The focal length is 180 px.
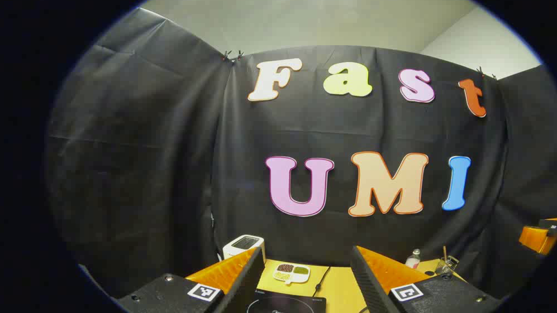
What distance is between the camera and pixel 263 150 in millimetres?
858

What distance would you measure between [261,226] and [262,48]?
1.32 meters

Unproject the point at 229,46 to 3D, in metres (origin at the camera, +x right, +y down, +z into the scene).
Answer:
(-0.445, -1.015, 1.153)

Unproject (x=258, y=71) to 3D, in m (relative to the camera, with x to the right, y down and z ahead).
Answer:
(-0.144, -0.597, 0.987)

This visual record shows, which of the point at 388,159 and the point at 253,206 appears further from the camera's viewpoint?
the point at 253,206

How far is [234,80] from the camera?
1.04 meters

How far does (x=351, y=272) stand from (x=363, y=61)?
122.1 centimetres

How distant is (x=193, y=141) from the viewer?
2.813ft

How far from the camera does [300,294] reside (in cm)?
47.3

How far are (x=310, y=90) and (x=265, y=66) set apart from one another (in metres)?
0.38

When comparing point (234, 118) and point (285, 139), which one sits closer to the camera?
point (285, 139)

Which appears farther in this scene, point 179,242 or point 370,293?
point 179,242

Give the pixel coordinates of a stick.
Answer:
(446, 265)

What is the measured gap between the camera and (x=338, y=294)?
45.2 centimetres

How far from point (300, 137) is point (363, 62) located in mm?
593

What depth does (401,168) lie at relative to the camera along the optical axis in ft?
2.02

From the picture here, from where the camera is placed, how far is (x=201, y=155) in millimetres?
921

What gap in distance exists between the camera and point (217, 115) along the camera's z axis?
1025 millimetres
